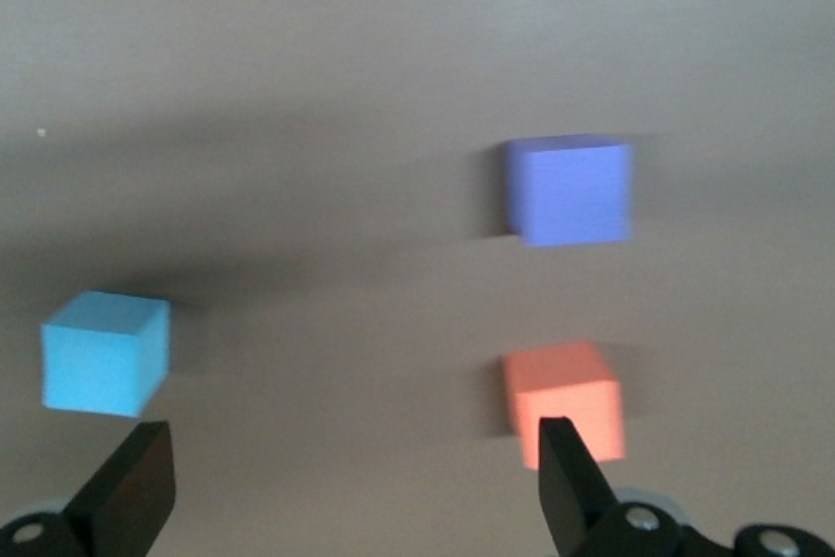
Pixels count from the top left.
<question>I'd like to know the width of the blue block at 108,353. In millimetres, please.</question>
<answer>87</answer>
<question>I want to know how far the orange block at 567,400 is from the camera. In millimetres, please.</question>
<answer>413</answer>
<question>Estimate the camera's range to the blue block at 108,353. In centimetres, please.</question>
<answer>40.2</answer>
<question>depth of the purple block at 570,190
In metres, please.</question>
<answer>0.373</answer>
